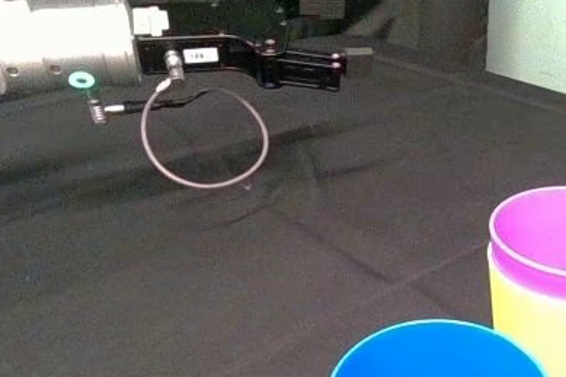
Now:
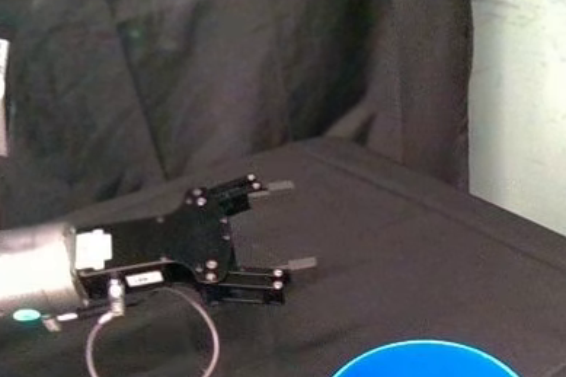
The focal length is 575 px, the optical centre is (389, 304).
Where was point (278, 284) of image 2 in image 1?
[336, 64]
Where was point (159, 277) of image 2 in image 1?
[215, 55]
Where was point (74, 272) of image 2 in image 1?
[133, 37]
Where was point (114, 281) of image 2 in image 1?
[171, 52]
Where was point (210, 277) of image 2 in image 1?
[268, 51]
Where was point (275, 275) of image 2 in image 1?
[333, 58]
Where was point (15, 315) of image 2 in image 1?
[71, 77]
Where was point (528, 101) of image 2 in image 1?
[547, 9]
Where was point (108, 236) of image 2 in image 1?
[164, 13]
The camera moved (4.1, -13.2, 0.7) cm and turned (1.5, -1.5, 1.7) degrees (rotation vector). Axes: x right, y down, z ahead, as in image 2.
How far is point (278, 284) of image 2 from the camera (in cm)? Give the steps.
Match in image 1: (336, 64)
Lens distortion: small
Corrected for the turn = (336, 64) rotated by (-1.5, 1.5, -1.7) degrees = (345, 83)
Disparity in y = 83 - 284 = -201 px
Pixels from centre = 83 - 304 = -221 px
Depth = (focal length * move down - pixels from centre * move ahead) / disparity = (575 * (-13.2) - (-221) * 0.7) / (-201) = (-7590 - (-154.7)) / (-201) = -7435.3 / (-201) = 37.0 cm
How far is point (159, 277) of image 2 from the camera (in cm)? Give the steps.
Match in image 1: (215, 55)
Lens distortion: small
Corrected for the turn = (215, 55) rotated by (-1.5, 1.5, -1.7) degrees = (226, 79)
Disparity in y = 79 - 277 = -198 px
Pixels from centre = 79 - 304 = -225 px
Depth = (focal length * move down - pixels from centre * move ahead) / disparity = (575 * (-13.2) - (-225) * 0.7) / (-198) = (-7590 - (-157.5)) / (-198) = -7432.5 / (-198) = 37.5 cm
